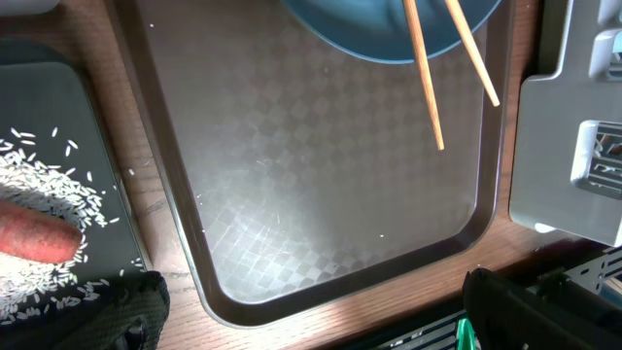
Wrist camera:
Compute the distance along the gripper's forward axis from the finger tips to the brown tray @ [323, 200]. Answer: The brown tray @ [323, 200] is 6.4in ahead.
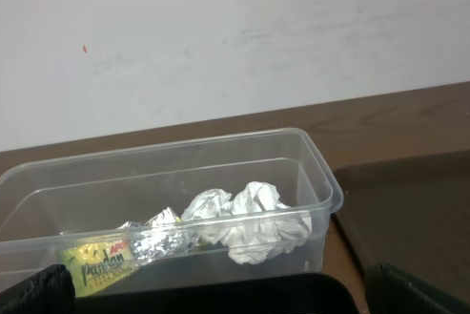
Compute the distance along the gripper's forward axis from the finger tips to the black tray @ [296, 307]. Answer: The black tray @ [296, 307] is 4.1in ahead.
